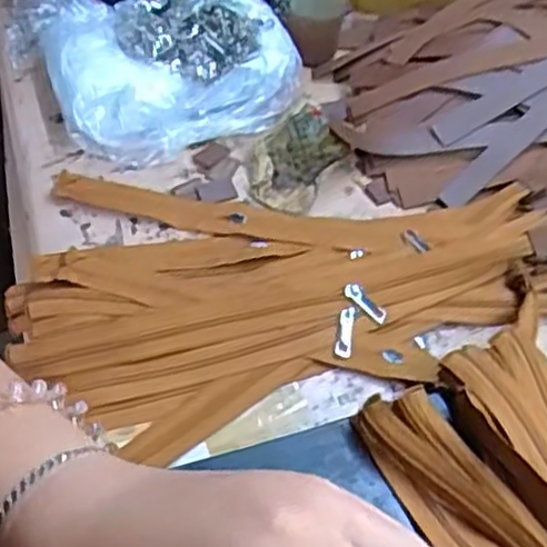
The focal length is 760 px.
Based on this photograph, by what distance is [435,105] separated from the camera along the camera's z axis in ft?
2.10

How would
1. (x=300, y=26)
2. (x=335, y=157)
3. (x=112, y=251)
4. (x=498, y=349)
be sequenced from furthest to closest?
(x=300, y=26) > (x=335, y=157) > (x=112, y=251) > (x=498, y=349)

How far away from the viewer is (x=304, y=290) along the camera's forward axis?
545 mm

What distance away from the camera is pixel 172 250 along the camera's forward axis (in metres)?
0.57

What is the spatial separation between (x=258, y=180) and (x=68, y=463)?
41.3 cm

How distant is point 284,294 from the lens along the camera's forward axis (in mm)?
542

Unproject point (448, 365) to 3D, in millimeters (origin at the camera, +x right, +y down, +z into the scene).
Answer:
(105, 57, 490)

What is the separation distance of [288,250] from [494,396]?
0.587 ft

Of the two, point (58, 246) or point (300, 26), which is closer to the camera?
point (58, 246)

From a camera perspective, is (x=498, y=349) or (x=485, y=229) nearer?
(x=498, y=349)

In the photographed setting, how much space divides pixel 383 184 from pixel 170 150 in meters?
0.17

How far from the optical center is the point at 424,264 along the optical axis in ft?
1.85

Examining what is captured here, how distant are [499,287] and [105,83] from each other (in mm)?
339

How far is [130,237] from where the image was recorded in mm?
575

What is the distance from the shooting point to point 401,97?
0.65 m

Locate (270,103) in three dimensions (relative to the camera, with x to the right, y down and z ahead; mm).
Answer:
(-5, -143, 653)

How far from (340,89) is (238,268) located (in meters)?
0.23

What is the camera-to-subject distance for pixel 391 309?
549 mm

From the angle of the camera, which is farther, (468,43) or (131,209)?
(468,43)

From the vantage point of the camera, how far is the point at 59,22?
0.64 meters

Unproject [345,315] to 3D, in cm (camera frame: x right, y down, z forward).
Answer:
(4.7, 2.9, 53.4)

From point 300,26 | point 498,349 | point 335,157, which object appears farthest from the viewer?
point 300,26

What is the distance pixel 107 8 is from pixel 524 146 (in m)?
0.36
